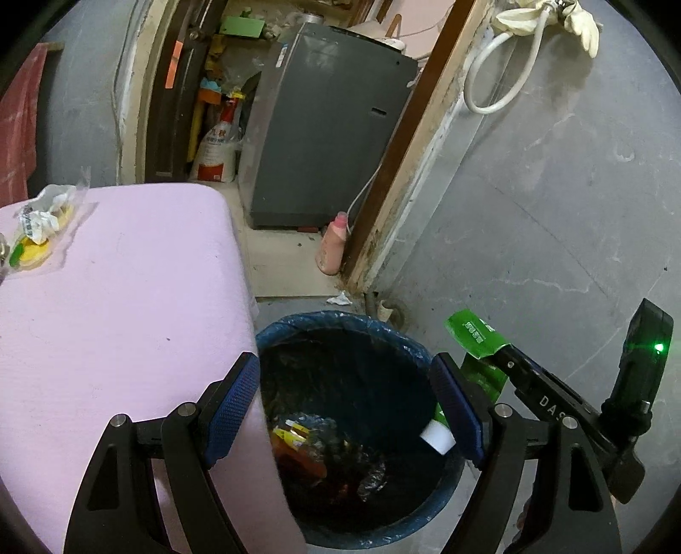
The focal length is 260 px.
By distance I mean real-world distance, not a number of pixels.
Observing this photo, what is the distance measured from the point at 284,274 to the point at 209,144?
2.875ft

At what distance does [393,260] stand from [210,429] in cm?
83.1

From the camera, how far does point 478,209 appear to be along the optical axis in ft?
1.964

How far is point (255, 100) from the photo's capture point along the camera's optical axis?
932 millimetres

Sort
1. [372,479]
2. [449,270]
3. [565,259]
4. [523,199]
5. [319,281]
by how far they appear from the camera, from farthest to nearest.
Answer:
[319,281] → [449,270] → [523,199] → [565,259] → [372,479]

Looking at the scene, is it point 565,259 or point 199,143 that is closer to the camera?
point 565,259

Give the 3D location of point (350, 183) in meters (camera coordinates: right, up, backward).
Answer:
(0.034, 0.428, -1.022)

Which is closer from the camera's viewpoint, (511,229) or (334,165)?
(511,229)

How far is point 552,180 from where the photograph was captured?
398 mm

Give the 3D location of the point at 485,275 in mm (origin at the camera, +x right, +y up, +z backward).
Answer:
(364, 30, -590)

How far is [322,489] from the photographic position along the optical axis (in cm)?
30.7

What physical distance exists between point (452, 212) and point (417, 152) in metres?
0.198

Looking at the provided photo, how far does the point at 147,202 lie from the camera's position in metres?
0.187

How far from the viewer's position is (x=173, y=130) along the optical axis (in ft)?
2.875

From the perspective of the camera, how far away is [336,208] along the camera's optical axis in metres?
1.090

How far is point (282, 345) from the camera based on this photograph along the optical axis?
0.288 m

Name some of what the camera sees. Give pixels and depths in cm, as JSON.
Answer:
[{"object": "pink bottle", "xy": [333, 246], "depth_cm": 91.6}, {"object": "grey washing machine", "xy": [328, 128], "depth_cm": 81.7}, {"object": "blue-lined bin", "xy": [382, 328], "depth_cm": 32.7}, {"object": "pink tabletop", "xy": [128, 319], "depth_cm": 10.7}]

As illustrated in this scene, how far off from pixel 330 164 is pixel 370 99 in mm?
306
